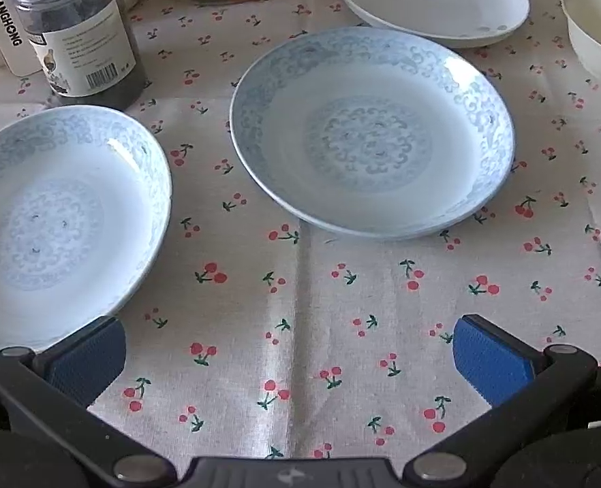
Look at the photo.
The cherry-print tablecloth at column 293, row 318 appears at a camera distance of 26.8 cm.
The large blue-patterned plate at column 371, row 131 appears at a camera distance of 32.6 cm.
The dark jar at column 78, row 26 appears at a camera distance of 28.1 cm.
The small blue-patterned plate at column 43, row 226 appears at a camera distance of 29.7 cm.
Point column 153, row 424 appears at a camera distance of 23.9 cm.
Point column 186, row 52 appears at a camera distance of 38.4 cm.
